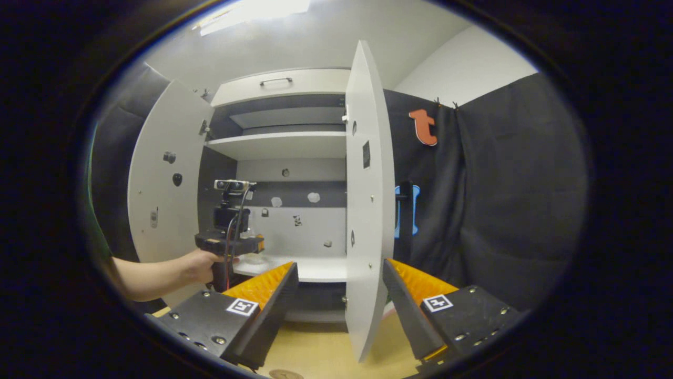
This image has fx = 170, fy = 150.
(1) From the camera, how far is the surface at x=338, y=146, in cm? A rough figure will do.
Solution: 54 cm
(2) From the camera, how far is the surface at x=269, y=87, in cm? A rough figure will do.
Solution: 43 cm
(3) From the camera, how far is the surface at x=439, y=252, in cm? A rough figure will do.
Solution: 84 cm
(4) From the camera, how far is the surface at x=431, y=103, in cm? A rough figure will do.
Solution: 90 cm
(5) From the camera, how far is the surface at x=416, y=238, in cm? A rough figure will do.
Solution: 83 cm
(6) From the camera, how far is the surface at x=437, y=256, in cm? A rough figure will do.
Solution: 84 cm
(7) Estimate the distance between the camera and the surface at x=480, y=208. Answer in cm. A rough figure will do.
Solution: 73 cm
